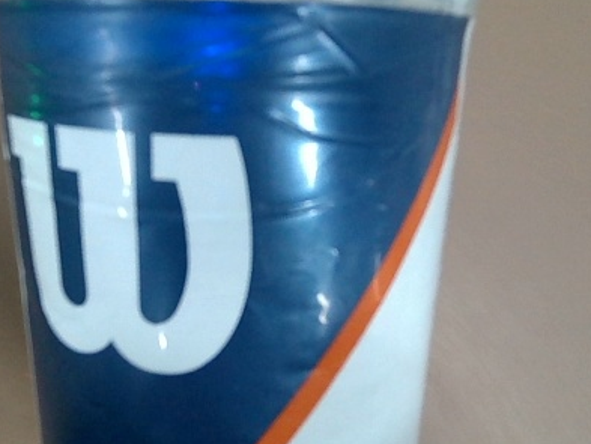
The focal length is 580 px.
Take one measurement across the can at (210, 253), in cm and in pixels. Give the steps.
Actual size ≈ 6.5 cm
Opposite edges: (18, 253), (439, 253)
Apparent size = 439 - 18 = 421 px
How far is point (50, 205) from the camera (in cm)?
8.0
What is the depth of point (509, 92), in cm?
34.6
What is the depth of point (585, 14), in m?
0.35
